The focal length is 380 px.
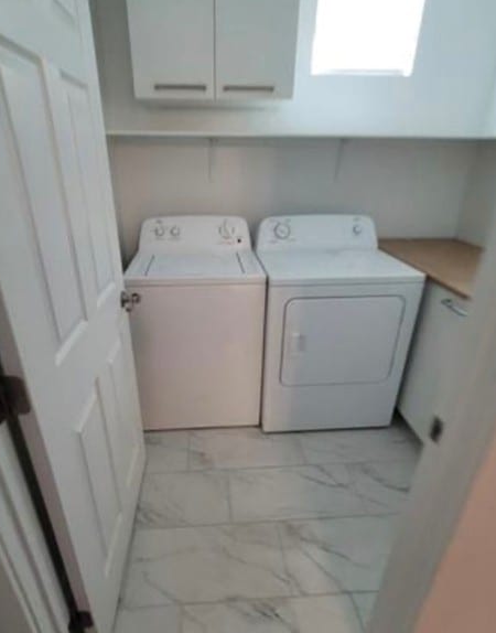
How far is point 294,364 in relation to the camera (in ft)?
6.50

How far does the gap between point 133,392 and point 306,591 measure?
1.02 meters

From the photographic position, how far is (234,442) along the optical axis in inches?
82.5

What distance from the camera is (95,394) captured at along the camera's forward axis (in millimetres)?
1120

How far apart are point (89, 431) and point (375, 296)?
1.41 metres

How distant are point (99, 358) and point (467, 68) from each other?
245 centimetres

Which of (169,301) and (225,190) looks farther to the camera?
(225,190)

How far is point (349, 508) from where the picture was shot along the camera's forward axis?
176cm

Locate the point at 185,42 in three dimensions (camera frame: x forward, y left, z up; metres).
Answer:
(1.67, 0.28, 1.22)

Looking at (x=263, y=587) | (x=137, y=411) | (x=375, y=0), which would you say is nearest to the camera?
(x=263, y=587)

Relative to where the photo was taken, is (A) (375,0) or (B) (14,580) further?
(A) (375,0)

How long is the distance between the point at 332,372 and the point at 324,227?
2.83 feet

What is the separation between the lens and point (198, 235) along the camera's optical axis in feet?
7.15

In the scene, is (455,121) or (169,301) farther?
(455,121)

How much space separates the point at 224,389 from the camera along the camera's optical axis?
2.05 m

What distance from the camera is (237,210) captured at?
2.35m

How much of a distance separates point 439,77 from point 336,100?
574 mm

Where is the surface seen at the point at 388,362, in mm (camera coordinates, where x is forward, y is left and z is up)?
(2058, -737, -242)

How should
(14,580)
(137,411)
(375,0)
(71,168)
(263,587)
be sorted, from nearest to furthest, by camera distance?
1. (14,580)
2. (71,168)
3. (263,587)
4. (137,411)
5. (375,0)

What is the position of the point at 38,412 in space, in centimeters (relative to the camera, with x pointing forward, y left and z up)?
(73, 42, -19)

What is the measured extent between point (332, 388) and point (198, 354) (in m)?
0.74

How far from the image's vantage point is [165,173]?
221cm

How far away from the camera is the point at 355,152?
2.31m
